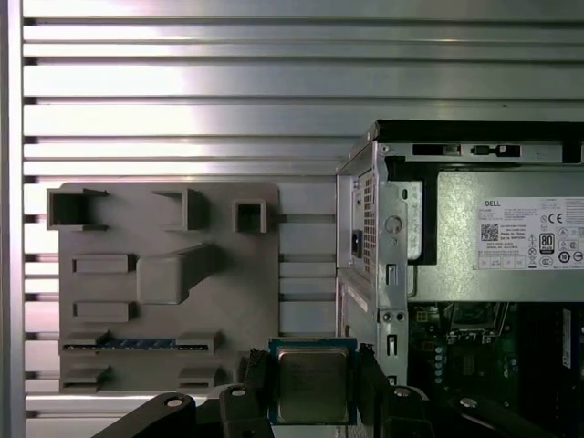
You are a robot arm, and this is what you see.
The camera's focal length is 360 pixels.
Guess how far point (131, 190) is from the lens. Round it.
Somewhere near 36 centimeters.
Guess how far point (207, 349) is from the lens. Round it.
Somewhere near 34 centimeters.
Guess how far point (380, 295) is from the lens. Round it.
Somewhere near 19 centimeters.
